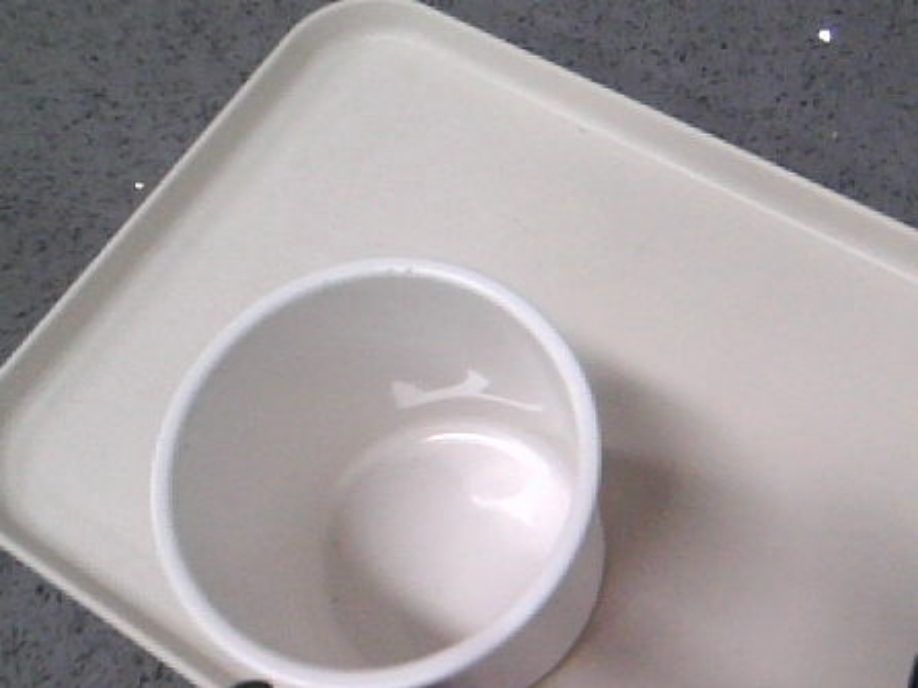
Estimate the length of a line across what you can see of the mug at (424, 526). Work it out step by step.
Actual span ≈ 8.6 cm
Edges: (230, 654), (594, 415)
Apparent span = √((594 - 230)² + (654 - 415)²) = 435 px
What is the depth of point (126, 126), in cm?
35.7
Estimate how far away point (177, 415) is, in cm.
22.1
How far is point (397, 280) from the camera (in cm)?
23.1
